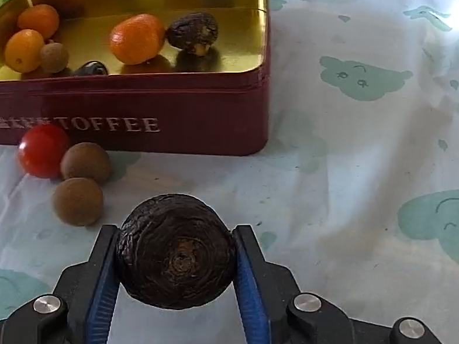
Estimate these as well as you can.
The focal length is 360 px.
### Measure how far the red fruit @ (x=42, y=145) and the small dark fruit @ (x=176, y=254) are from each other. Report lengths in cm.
11.1

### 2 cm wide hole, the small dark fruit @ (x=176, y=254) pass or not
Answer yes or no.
no

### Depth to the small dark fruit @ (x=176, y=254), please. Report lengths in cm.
10.3

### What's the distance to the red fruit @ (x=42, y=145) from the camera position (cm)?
18.3

